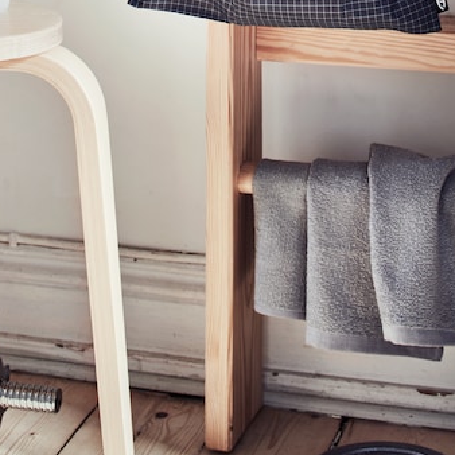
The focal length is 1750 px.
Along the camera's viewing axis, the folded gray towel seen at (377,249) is 1.82 meters out.
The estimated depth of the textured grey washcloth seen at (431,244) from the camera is 1.81 meters.
